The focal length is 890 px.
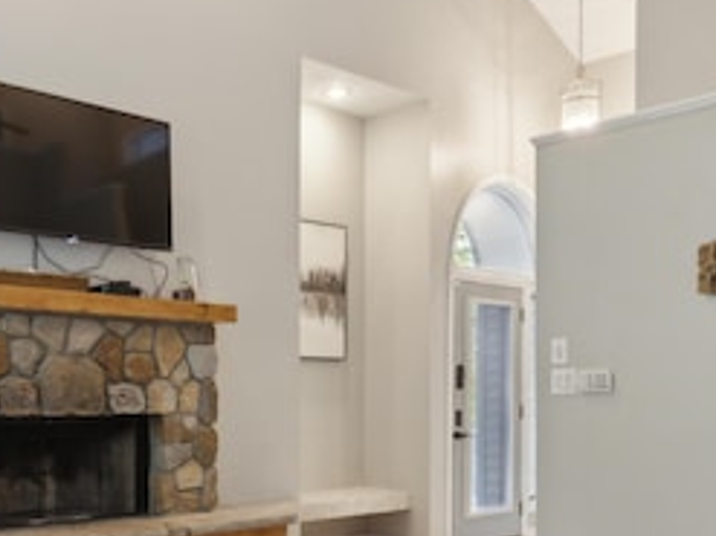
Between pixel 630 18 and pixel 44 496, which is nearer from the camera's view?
pixel 44 496

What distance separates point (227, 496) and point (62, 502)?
3.37ft

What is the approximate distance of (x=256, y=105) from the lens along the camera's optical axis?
545 centimetres

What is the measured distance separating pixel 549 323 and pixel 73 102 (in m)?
2.57

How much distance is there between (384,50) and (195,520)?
3.51 metres

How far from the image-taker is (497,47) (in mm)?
7292

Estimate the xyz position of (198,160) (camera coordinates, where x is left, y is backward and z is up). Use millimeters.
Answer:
(929, -5090, 601)

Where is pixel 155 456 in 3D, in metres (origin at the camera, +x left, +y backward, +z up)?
(1.09, -4.55, -1.00)

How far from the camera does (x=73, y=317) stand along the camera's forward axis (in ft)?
13.8

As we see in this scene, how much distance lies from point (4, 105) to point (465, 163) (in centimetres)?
368

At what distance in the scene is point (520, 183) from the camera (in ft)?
24.3

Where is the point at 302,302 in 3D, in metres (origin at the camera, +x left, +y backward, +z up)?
(0.41, -6.28, -0.26)

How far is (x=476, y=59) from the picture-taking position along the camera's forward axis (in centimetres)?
710

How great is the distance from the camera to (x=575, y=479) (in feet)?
14.1

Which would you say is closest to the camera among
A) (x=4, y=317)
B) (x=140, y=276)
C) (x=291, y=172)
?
(x=4, y=317)

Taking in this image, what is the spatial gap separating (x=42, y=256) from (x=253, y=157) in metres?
1.55

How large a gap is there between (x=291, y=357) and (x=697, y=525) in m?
2.47

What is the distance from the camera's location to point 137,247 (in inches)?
184

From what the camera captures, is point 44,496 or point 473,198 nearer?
point 44,496

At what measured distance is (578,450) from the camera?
4.30 meters

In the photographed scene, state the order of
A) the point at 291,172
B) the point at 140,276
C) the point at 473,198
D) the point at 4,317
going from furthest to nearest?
the point at 473,198, the point at 291,172, the point at 140,276, the point at 4,317

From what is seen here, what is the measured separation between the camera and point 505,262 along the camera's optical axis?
7.44 m

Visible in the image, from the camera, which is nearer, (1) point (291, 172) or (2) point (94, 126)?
(2) point (94, 126)
